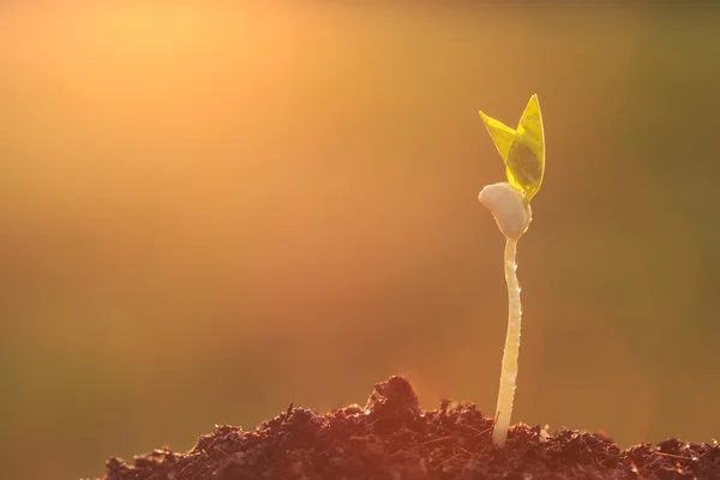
As far as I can tell, the plant stalk seen at <509, 349> is 25.2 centimetres from the camera.
The distance from the camera to the surface at <509, 147> comes out to 24.9 centimetres.
The straight-line distance between the seedling seen at <514, 227> and the yellow-green leaf seen at <521, 148> is 1.8 centimetres.
From the viewpoint of this photo, the white seed casing seen at <507, 209> is 24.2 centimetres away.
From the lens, the yellow-green leaf seen at <521, 148> is about 24.9 centimetres away.
The seedling seen at <514, 227> has a depth from the camera of 24.4 centimetres.
Straight-line distance, the surface at <526, 142> to the white seed casing seen at <507, 209>: 1.7 centimetres.
